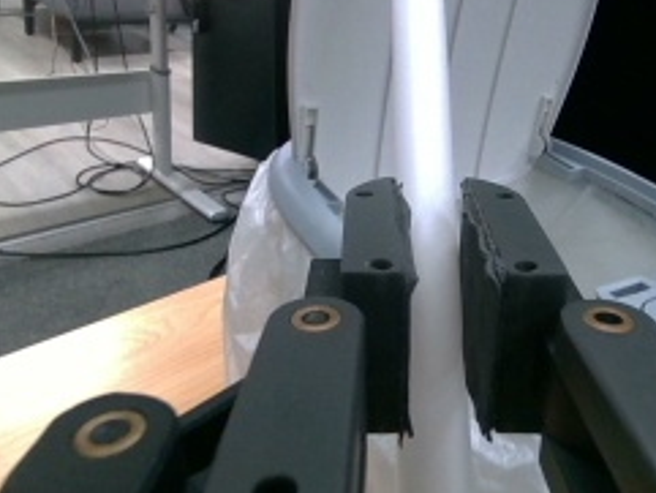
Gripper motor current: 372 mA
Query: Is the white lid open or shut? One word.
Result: Open
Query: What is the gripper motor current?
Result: 372 mA
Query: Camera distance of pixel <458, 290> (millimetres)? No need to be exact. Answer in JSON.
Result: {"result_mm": 110}
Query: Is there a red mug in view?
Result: No, there is no red mug in view.
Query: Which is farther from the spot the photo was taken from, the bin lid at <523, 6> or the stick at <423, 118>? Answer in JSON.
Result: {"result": "bin lid"}
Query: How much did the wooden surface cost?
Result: Can't tell from the photo.
